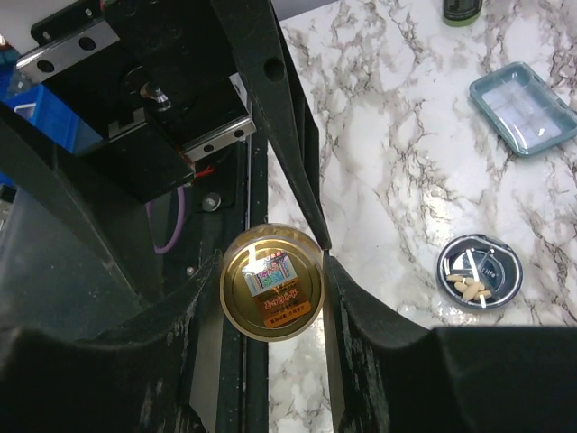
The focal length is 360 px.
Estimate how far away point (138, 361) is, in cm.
5.2
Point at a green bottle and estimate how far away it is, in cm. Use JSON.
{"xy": [457, 13], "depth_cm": 46.5}
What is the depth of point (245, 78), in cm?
14.4
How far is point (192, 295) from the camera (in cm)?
10.0
